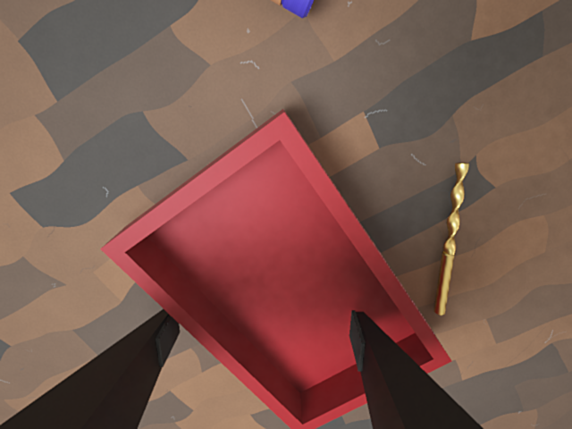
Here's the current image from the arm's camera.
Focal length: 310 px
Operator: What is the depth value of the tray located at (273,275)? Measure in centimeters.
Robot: 13.9 centimeters.
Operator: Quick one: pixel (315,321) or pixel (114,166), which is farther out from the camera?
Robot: Pixel (315,321).
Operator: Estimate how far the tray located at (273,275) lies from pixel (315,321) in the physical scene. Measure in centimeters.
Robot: 3.2 centimeters.
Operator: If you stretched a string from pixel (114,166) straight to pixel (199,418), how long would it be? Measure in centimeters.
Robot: 14.5 centimeters.
